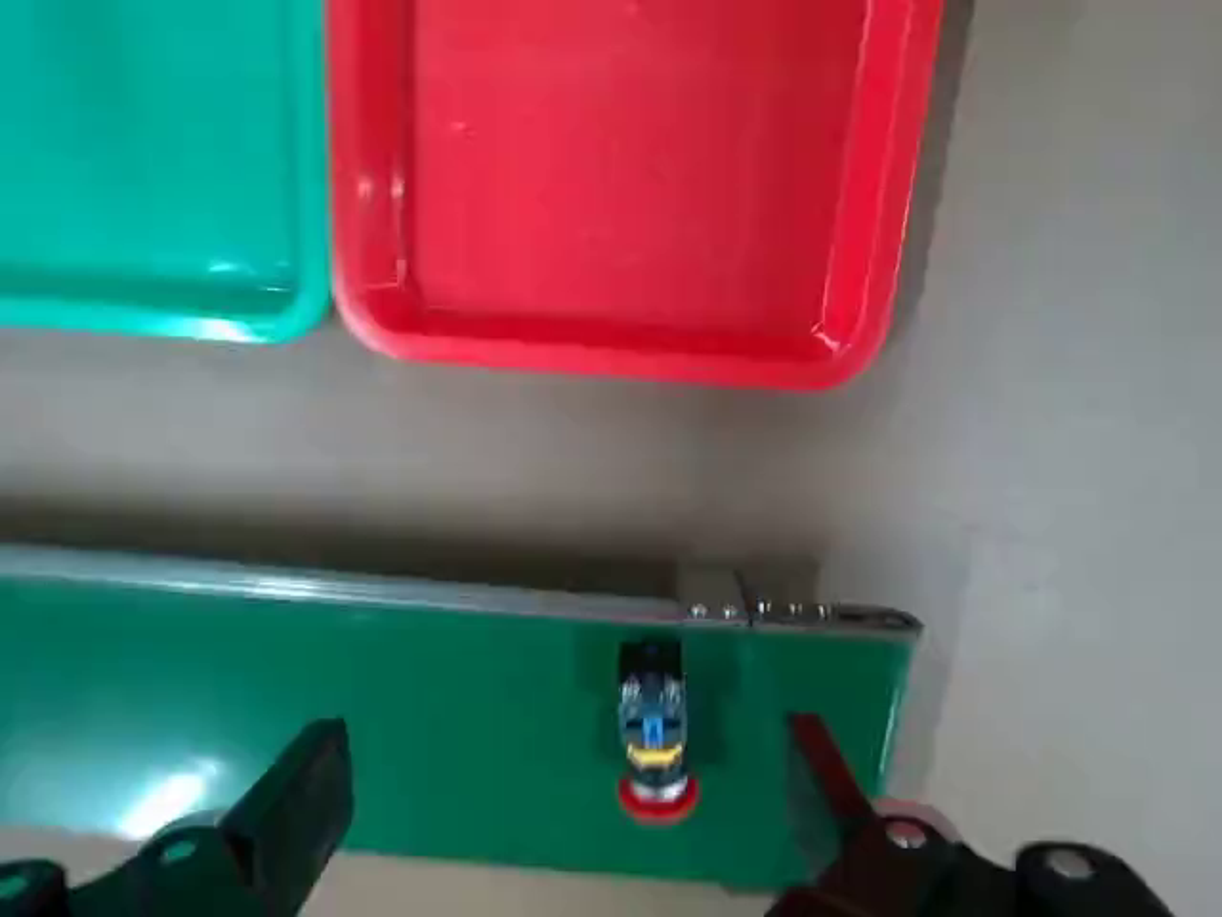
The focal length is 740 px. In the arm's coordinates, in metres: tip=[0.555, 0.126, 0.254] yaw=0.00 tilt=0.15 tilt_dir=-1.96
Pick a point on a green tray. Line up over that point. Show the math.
Green tray: at (159, 679)
Where the gripper would land: (624, 447)
Gap right in the picture ≈ -0.232 m
Gap up in the picture ≈ -0.104 m
Picture right, in the arm's axes = (cos(yaw), sin(yaw)) = (cos(0.00), sin(0.00)) = (1.000, 0.000)
Picture up, in the arm's axes = (-sin(yaw), cos(yaw)) = (0.000, 1.000)
Move = gap right · picture right + gap up · picture up = -0.232 · (1.000, 0.000) + (-0.104) · (0.000, 1.000) = (-0.232, -0.104) m
New position = tip + move = (0.555, 0.126) + (-0.232, -0.104) = (0.323, 0.022) m
Length of the move = √((-0.232)² + (-0.104)²) = 0.254 m
Already lined up (within 0.02 m)? 0.254 ≥ 0.02, so no
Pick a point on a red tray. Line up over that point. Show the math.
Red tray: at (655, 190)
Where the gripper would land: (624, 447)
Gap right in the picture ≈ 0.016 m
Gap up in the picture ≈ 0.130 m
Picture right, in the arm's axes = (cos(yaw), sin(yaw)) = (cos(0.00), sin(0.00)) = (1.000, 0.000)
Picture up, in the arm's axes = (-sin(yaw), cos(yaw)) = (0.000, 1.000)
Move = gap right · picture right + gap up · picture up = 0.016 · (1.000, 0.000) + 0.130 · (0.000, 1.000) = (0.016, 0.130) m
New position = tip + move = (0.555, 0.126) + (0.016, 0.130) = (0.571, 0.256) m
Length of the move = √(0.016² + 0.130²) = 0.131 m
Already lined up (within 0.02 m)? 0.131 ≥ 0.02, so no
